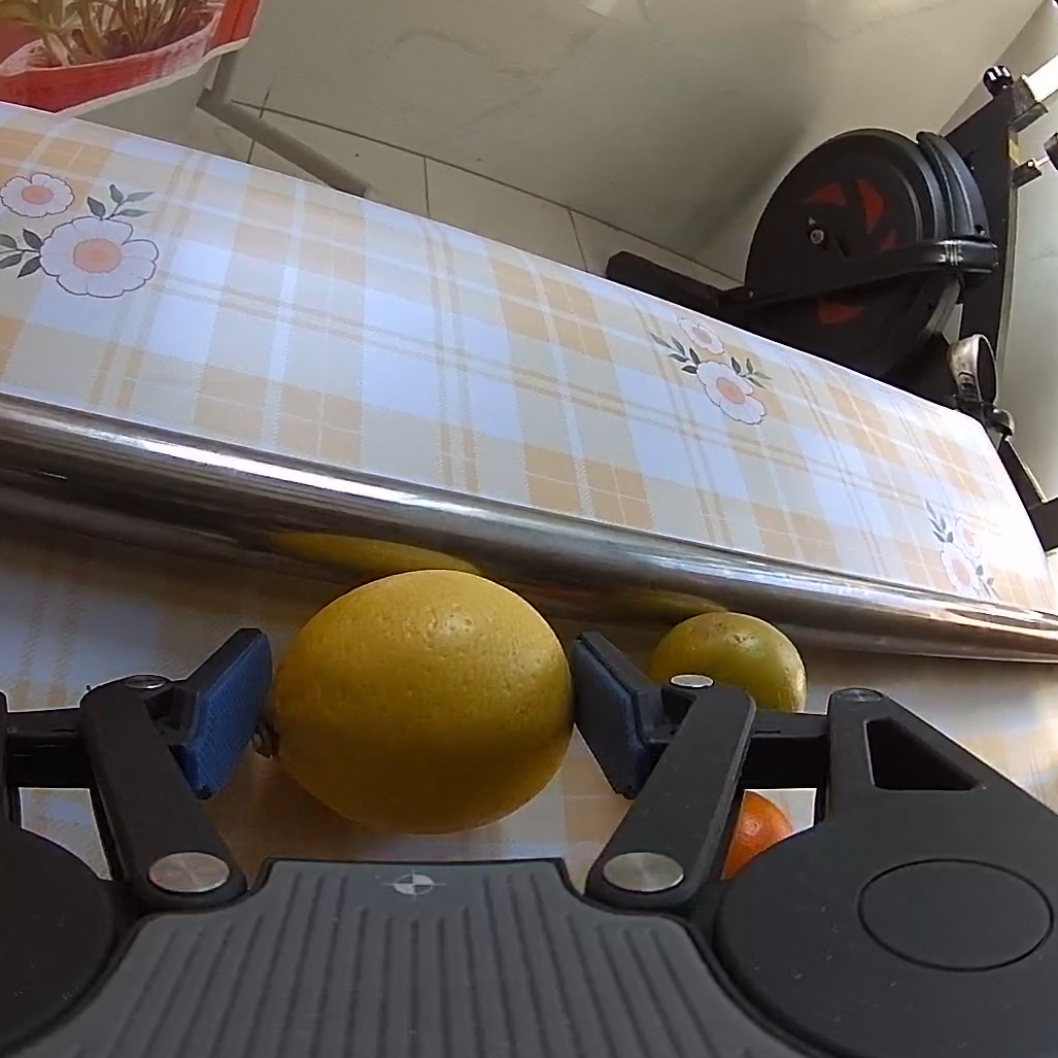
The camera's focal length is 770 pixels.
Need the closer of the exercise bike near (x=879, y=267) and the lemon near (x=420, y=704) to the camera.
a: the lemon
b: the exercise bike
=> a
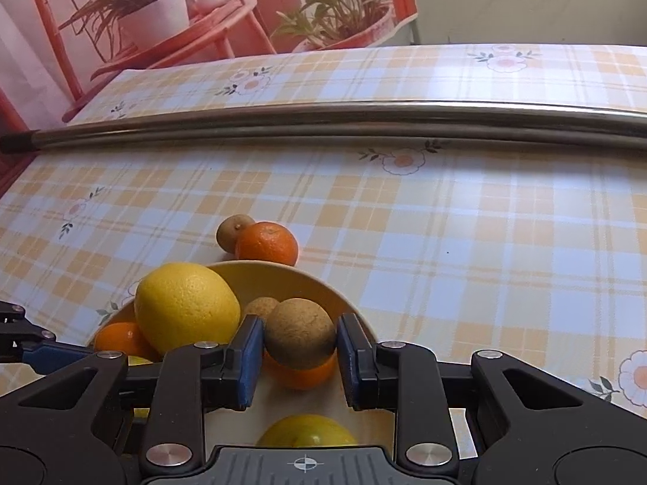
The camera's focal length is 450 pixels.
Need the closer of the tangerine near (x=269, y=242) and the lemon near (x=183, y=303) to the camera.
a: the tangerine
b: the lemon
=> b
